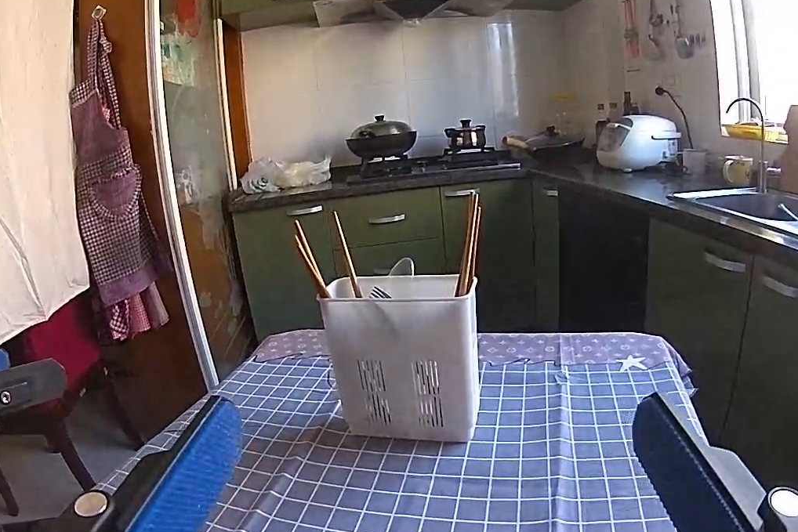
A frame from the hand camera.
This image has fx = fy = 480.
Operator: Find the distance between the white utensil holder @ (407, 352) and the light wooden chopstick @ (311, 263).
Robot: roughly 11.8 centimetres
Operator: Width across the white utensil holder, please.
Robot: roughly 14.1 centimetres
